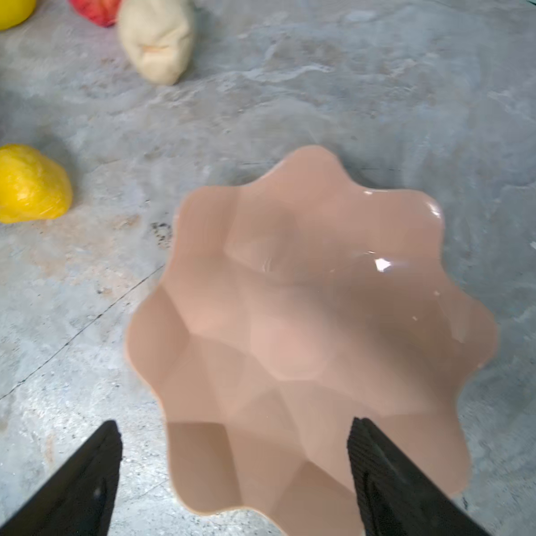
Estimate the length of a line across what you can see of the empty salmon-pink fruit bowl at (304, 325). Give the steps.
Real size ≈ 22.6 cm
Edges: (161, 409), (460, 289)
Apparent size = √((460 − 161)² + (409 − 289)²) = 322 px
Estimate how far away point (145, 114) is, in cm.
28.4
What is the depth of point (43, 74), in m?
0.28
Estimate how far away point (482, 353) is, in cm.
20.9
